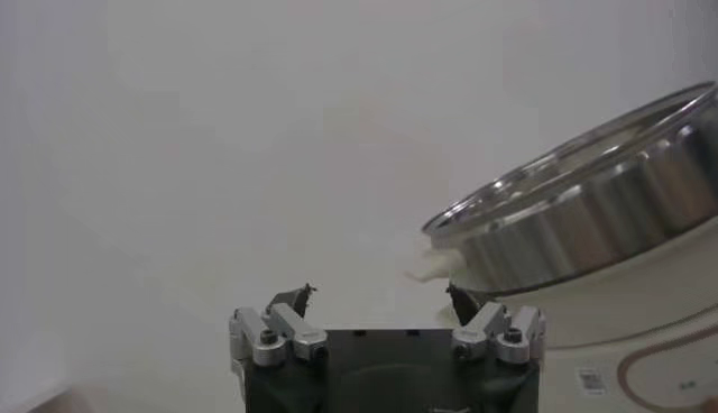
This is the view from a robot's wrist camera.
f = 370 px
The photo places the point at (x=631, y=335) at a depth of 26.4 cm.
Between the point at (x=486, y=217) and the point at (x=30, y=72), the nearer to the camera turns out to be the point at (x=486, y=217).
The distance from the camera to the point at (x=590, y=264) is 26.2 cm.
In this image, the depth of the point at (x=680, y=180) is roughly 24.7 cm.
